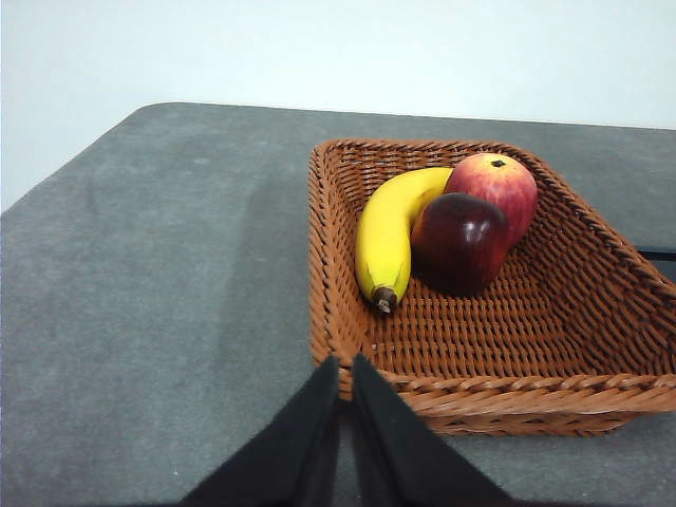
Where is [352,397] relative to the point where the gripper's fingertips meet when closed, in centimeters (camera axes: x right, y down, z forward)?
(0.1, 0.5, -0.8)

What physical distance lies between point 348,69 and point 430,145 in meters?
0.310

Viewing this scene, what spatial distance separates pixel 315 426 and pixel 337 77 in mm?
662

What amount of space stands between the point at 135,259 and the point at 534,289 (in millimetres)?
293

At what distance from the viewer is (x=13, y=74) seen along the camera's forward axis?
65.6cm

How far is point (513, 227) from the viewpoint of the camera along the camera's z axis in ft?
1.122

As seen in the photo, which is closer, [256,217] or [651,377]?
[651,377]

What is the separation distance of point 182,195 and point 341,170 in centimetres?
15.7

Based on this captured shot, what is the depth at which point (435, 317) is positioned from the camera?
308 millimetres

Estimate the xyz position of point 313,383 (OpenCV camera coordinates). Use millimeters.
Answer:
(-7, 28, 104)

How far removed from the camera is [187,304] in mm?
321

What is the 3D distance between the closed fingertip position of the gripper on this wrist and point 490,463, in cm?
14.9

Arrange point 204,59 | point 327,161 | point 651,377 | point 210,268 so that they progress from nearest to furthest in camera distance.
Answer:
point 651,377 < point 210,268 < point 327,161 < point 204,59

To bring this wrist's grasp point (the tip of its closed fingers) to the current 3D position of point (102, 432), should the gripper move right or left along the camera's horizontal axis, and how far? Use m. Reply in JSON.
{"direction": "left", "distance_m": 0.120}

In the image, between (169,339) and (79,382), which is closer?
(79,382)

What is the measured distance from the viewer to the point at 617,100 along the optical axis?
2.308ft

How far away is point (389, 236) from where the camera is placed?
0.313m

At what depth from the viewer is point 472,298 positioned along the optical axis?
32.5 cm

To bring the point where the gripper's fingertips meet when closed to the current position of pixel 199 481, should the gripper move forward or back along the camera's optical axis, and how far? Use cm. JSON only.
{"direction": "forward", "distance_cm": 9.4}

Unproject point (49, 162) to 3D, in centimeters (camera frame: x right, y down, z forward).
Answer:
(-44.7, -13.8, 72.5)

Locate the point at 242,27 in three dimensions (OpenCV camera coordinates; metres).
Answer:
(-0.139, -0.303, 0.646)

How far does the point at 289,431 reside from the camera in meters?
0.085

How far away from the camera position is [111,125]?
70.8 centimetres

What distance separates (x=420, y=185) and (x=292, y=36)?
0.387 metres

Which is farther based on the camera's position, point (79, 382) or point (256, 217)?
point (256, 217)

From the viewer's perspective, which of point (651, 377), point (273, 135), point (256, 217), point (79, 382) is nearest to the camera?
point (651, 377)

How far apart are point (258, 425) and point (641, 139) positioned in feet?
2.199
